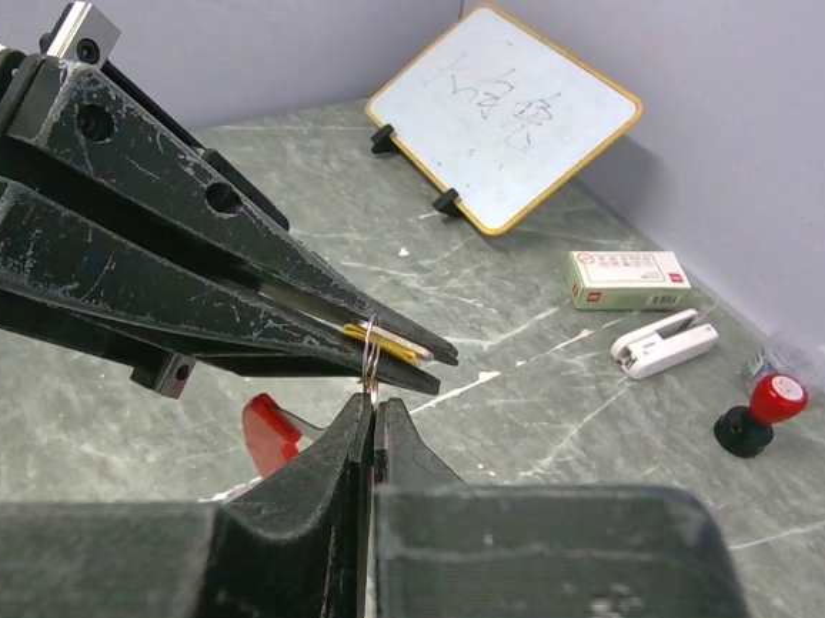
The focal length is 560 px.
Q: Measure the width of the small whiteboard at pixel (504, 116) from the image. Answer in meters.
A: 0.212 meters, roughly.
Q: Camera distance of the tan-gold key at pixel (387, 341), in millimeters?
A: About 159 millimeters.
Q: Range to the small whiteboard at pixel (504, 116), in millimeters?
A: Roughly 649 millimeters from the viewpoint.
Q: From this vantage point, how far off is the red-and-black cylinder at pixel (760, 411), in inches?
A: About 17.5 inches.
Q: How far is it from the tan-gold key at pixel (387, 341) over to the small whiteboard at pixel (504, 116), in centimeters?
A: It's about 56.8 centimeters.
